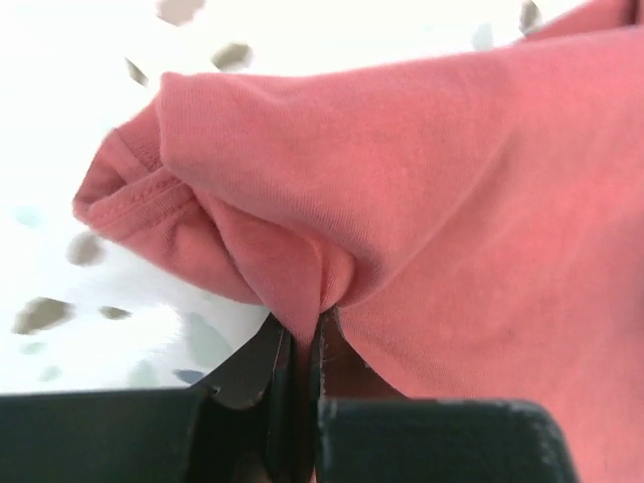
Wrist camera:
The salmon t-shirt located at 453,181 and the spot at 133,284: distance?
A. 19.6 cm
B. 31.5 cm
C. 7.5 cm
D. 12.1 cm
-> D
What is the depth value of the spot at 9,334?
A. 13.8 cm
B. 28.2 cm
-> A
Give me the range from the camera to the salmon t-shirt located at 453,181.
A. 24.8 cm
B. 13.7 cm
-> B
